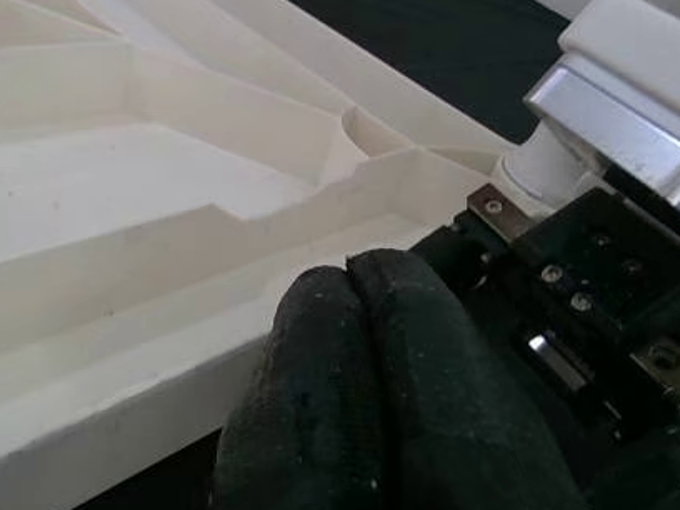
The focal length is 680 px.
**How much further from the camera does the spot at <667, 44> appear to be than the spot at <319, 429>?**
I'd say 5.3 centimetres.

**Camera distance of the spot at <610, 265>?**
Roughly 15.9 centimetres.

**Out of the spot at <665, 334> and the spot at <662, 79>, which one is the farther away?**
I'd go with the spot at <665, 334>.

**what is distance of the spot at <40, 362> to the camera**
About 14.4 centimetres from the camera.

